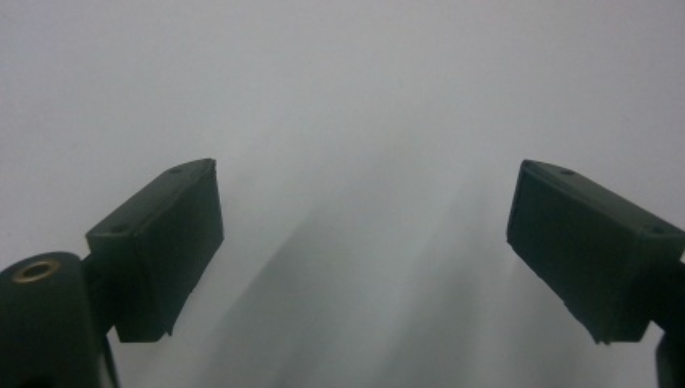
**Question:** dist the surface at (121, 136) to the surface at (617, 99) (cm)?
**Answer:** About 21.3 cm.

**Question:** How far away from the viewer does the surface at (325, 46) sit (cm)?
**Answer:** About 17.3 cm.

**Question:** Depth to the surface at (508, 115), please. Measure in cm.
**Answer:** About 14.9 cm.

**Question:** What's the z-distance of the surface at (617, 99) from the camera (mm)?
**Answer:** About 153 mm.

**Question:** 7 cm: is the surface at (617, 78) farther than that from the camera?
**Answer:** Yep.

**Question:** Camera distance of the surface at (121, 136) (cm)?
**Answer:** About 14.4 cm.

